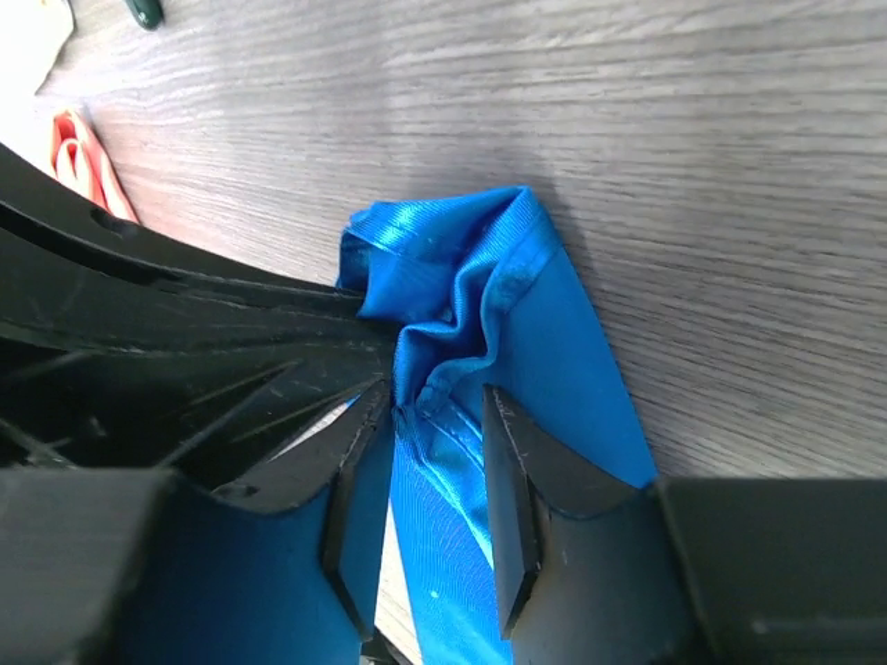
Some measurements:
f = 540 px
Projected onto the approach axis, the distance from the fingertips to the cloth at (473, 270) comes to 1.4 centimetres.
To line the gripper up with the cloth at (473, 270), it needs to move 0.9 centimetres right.
